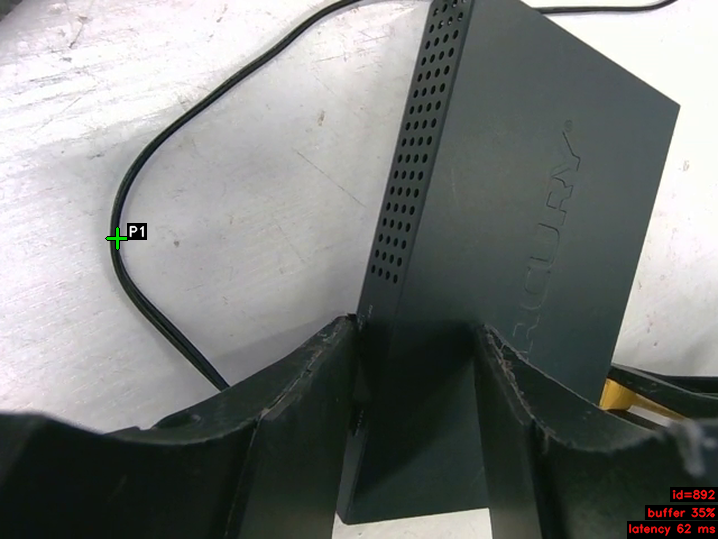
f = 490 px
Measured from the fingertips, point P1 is 0.083 meters away.
